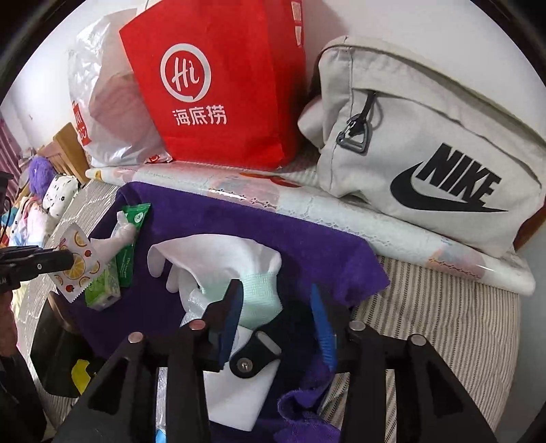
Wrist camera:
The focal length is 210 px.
Query: Tell me the distance from the camera to the beige Nike bag at pixel x=426, y=143.
Result: 137 mm
Query: I need to know which is nearer the camera, the rolled patterned sheet at pixel x=341, y=208 or the spot at pixel x=320, y=292.
Result: the spot at pixel x=320, y=292
Query: distance from camera to the spot at pixel x=239, y=287?
Result: 114 mm
Query: Not the pixel distance, the real one: how far is the spot at pixel x=419, y=234 from the beige Nike bag at pixel x=426, y=143?
Result: 87 mm
Query: Please tell me the depth of the spot at pixel x=259, y=77 as seen from the camera.
Result: 173 mm
Query: From the mint-cuffed glove at pixel x=260, y=292, how far is the rolled patterned sheet at pixel x=341, y=208?
Result: 109 mm
Query: Depth estimate for the mint-cuffed glove at pixel x=260, y=292, please.
Result: 161 mm
